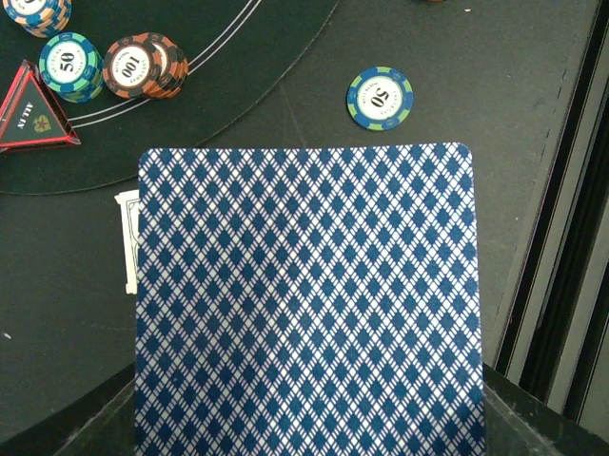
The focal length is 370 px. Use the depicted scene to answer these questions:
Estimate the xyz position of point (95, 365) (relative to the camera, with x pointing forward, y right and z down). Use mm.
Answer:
(252, -143, 92)

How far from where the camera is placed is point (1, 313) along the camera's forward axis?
0.863 ft

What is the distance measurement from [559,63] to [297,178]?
0.760 ft

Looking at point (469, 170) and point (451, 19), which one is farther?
point (451, 19)

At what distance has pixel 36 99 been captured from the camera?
0.841 ft

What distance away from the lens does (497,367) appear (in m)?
0.22

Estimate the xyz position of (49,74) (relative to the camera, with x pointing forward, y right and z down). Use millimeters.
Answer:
(242, -168, -103)

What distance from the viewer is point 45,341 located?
25.8cm

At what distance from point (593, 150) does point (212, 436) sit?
25.9 centimetres

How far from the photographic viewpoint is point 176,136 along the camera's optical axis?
24.8 centimetres

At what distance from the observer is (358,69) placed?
235mm

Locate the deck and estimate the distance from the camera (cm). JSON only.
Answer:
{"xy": [304, 294], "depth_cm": 6.8}

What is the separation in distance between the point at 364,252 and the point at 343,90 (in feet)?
0.63

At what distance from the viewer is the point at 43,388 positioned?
25.7 centimetres

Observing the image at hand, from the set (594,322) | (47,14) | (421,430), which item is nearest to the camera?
(421,430)

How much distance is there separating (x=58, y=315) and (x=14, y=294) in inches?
1.47

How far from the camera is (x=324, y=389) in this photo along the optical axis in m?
0.07
